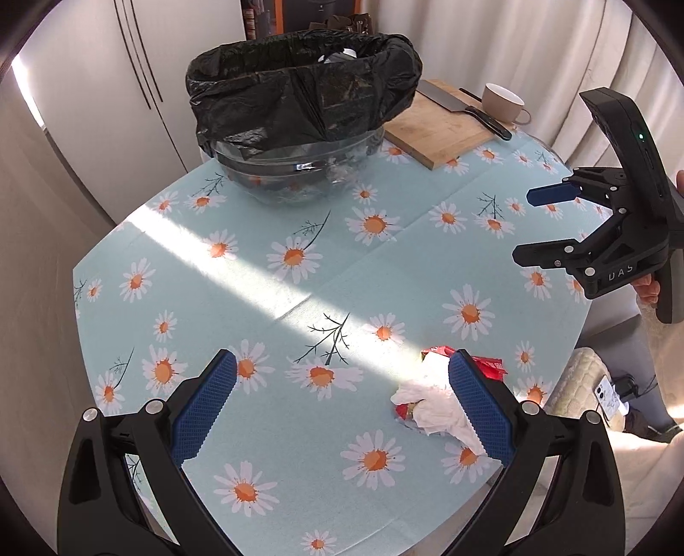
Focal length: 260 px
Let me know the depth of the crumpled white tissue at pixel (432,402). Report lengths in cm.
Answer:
It's roughly 18.0 centimetres from the lens.
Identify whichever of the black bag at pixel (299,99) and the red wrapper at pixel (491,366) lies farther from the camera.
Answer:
Farther: the red wrapper
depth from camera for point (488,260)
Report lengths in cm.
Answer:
Its depth is about 29.9 centimetres.
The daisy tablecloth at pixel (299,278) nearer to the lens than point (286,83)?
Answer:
no
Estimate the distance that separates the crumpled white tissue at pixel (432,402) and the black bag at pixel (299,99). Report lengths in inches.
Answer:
10.4 inches or so.
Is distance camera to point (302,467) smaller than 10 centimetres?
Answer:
no
